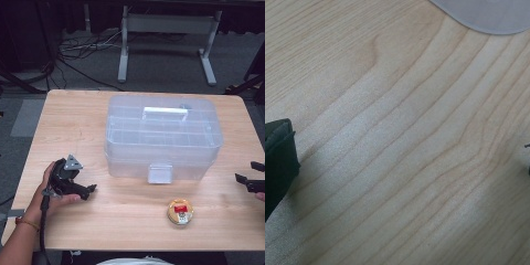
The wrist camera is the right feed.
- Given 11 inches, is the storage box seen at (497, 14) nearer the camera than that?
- Yes
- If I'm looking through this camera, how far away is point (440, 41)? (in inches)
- 4.7 inches from the camera.
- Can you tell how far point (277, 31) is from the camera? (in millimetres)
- About 122 millimetres.
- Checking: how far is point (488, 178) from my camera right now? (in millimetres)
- Estimated at 94 millimetres.
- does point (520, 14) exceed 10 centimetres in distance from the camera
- Yes
